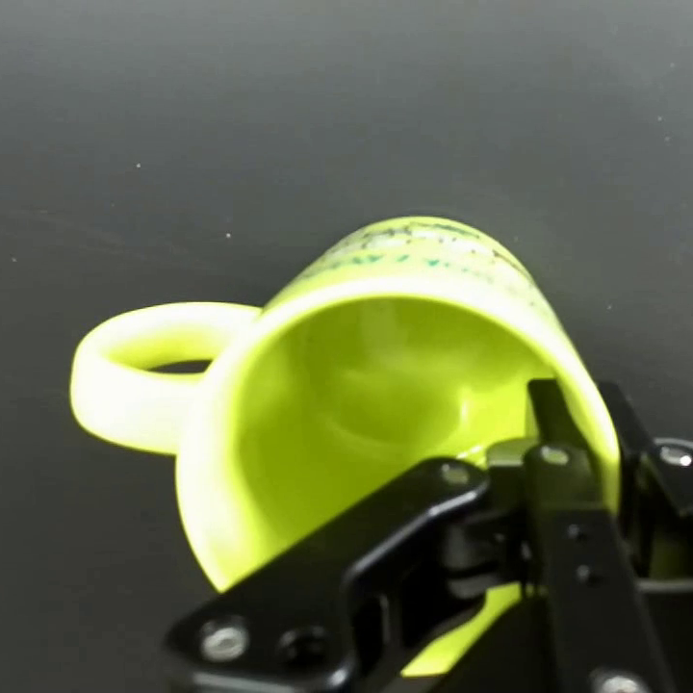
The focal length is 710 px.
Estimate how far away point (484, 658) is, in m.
0.084
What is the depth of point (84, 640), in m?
0.270
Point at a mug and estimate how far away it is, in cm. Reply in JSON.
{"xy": [365, 378], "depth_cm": 21.2}
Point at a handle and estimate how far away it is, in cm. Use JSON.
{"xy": [129, 400], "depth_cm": 15.2}
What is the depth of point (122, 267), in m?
0.223
